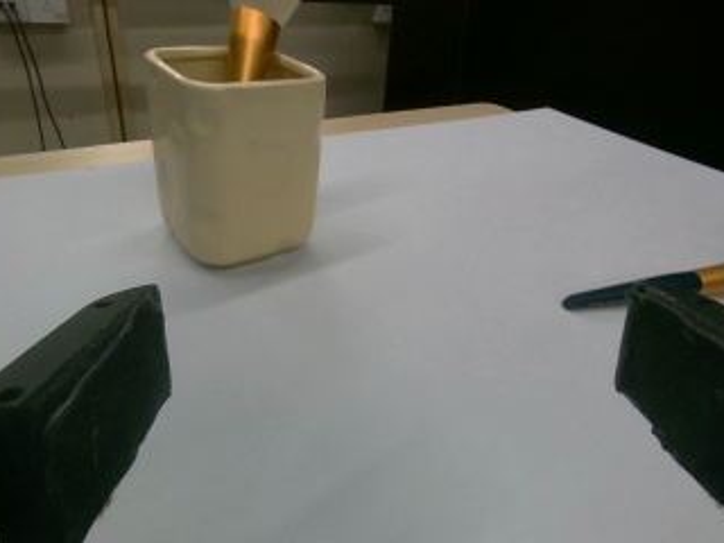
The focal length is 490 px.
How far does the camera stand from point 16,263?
269 millimetres

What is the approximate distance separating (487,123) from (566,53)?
2.465ft

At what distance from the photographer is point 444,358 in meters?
0.254

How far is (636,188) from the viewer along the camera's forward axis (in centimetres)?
48.9

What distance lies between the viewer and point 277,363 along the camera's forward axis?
235mm

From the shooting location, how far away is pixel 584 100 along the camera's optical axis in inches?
46.04

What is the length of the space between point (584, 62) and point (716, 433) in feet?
4.194

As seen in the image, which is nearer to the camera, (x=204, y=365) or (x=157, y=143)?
(x=204, y=365)

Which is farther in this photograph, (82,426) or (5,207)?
(5,207)

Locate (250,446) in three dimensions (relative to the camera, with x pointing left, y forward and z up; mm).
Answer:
(45, 196, -71)

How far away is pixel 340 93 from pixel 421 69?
0.458m

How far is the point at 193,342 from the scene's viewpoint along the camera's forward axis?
0.239 m

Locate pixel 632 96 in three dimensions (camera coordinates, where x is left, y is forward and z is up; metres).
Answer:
(-0.580, 1.069, 0.377)

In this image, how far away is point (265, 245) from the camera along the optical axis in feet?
0.965

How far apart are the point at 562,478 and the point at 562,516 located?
0.018 meters

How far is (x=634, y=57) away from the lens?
1.049 meters

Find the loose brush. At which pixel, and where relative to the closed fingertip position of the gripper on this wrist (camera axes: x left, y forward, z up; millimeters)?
(700,279), offset (-213, 211, 1)

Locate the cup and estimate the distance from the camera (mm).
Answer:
[236, 154], 248 mm

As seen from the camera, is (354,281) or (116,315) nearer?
(116,315)
